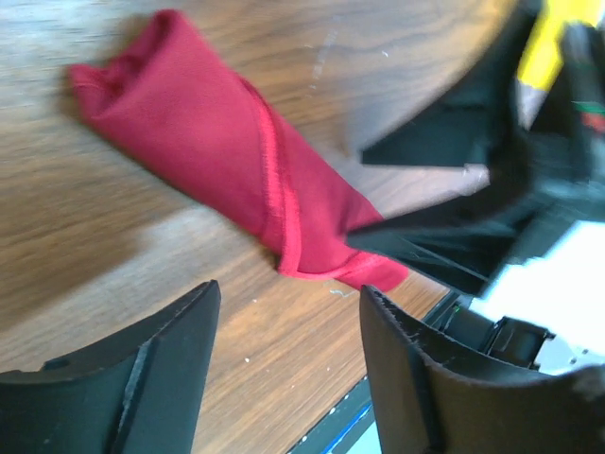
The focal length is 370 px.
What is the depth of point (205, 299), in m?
0.128
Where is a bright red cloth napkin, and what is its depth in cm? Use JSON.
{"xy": [166, 101], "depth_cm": 11.8}
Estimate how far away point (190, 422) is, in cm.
11.2
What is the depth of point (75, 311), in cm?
15.0
